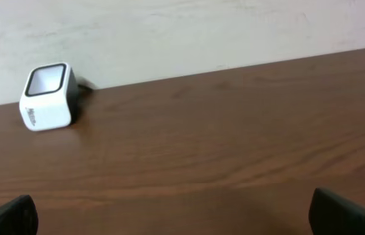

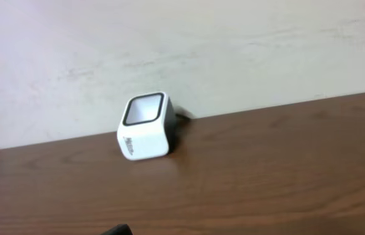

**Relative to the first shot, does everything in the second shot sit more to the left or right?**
right

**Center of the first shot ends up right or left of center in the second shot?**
right

